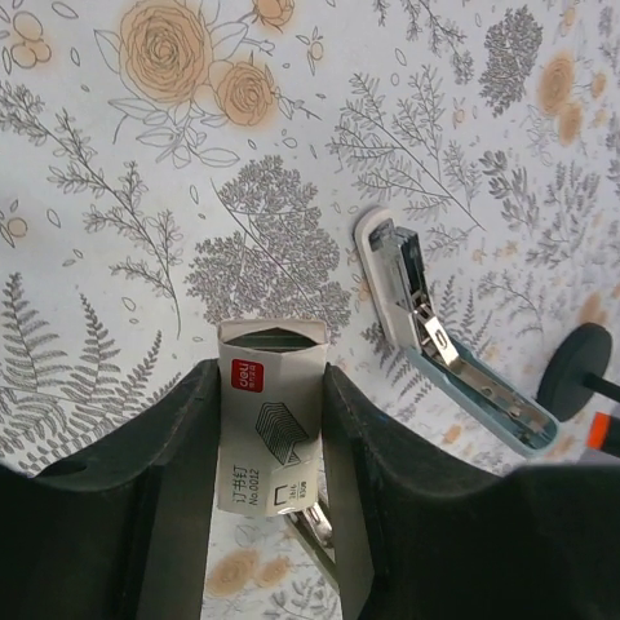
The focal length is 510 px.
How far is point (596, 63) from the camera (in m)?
0.370
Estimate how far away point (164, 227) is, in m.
0.232
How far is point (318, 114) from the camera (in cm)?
25.5
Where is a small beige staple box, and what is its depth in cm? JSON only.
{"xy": [273, 361], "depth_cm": 12.8}
